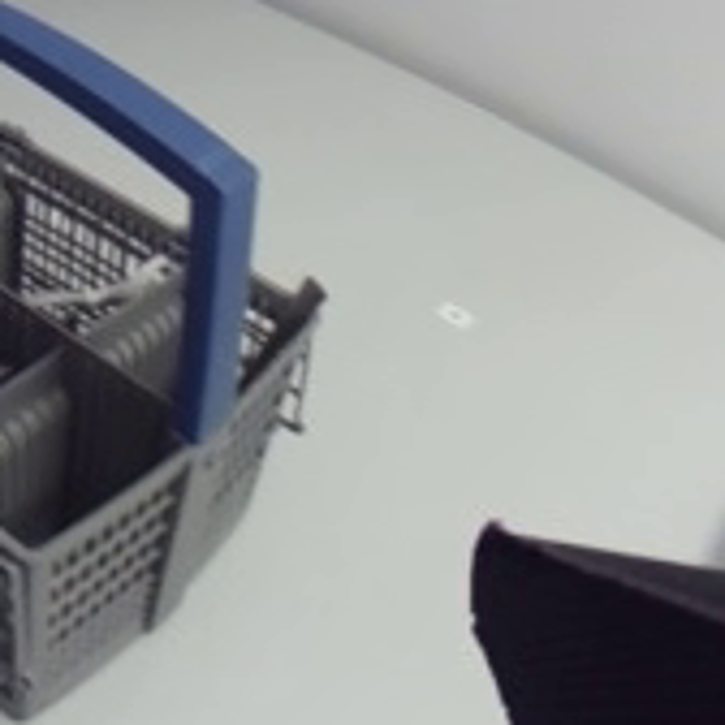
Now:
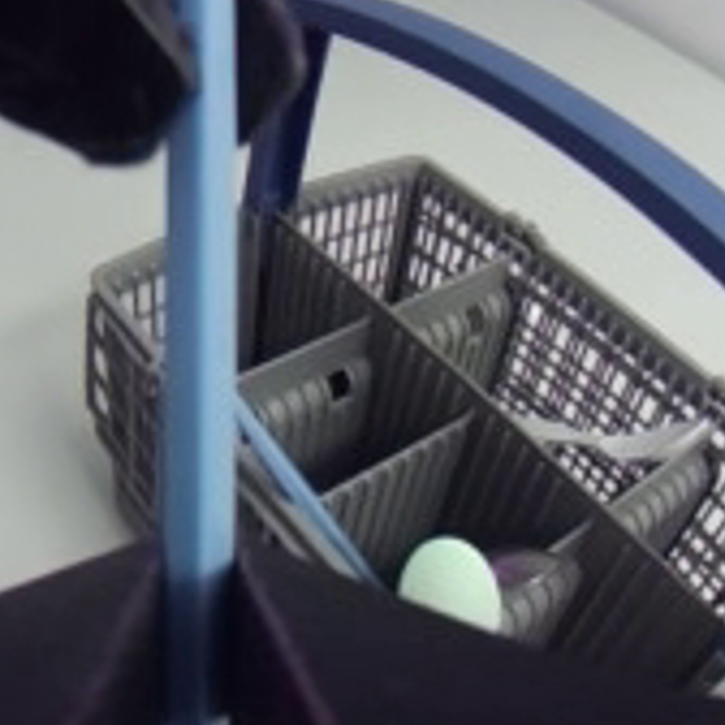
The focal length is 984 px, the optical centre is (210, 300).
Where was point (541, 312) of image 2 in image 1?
[36, 202]
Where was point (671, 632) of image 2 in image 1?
[146, 434]
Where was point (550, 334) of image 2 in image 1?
[46, 219]
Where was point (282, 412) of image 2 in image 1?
out of view
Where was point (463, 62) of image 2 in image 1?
out of view
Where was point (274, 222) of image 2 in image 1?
out of view
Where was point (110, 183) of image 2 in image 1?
out of view
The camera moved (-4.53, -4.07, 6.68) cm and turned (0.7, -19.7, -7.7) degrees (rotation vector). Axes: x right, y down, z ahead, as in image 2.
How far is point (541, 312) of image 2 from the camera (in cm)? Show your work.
In image 1: (36, 202)
Lens distortion: too large to triangulate
Estimated depth ~ 34.6 cm
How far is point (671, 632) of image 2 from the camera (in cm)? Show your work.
In image 1: (146, 434)
Lens distortion: too large to triangulate
Estimated depth ~ 23.5 cm
